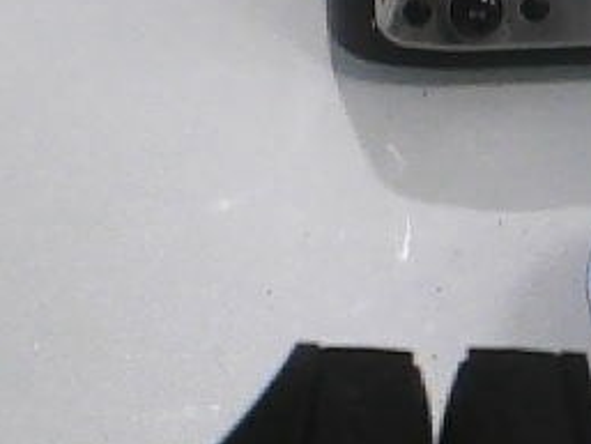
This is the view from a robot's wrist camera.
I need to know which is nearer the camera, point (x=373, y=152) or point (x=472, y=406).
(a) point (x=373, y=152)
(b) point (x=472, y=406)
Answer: (b) point (x=472, y=406)
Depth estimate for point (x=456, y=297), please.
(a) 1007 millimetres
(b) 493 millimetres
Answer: (b) 493 millimetres
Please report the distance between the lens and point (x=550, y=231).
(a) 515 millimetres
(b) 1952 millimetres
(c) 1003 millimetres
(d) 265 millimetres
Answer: (a) 515 millimetres
